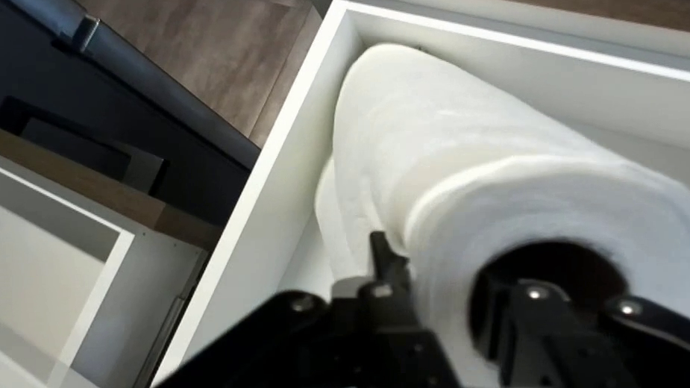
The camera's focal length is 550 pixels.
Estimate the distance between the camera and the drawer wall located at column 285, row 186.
377 millimeters

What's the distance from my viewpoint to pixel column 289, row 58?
1384 millimeters

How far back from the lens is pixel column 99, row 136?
488 millimeters

